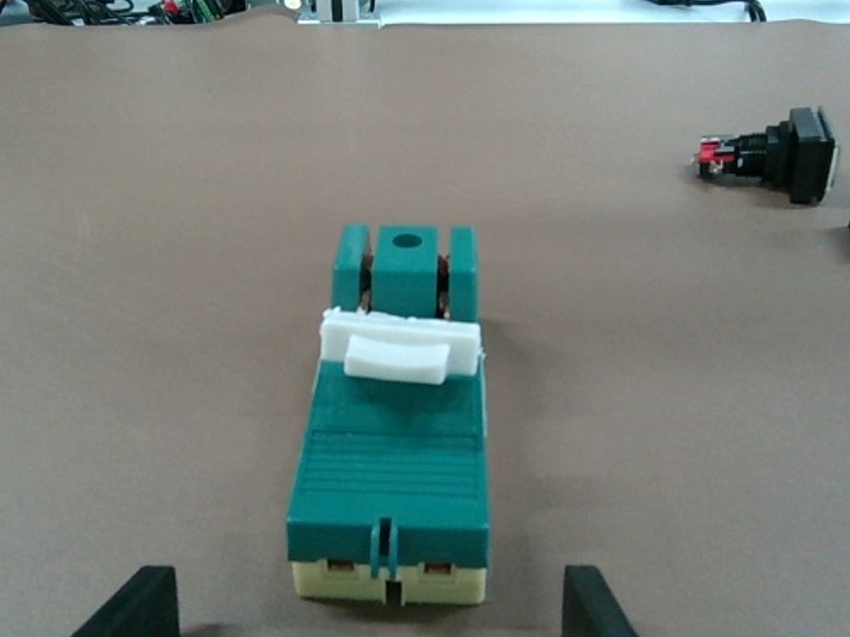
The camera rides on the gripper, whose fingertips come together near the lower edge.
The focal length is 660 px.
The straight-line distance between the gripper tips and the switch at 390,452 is 4.3 cm.
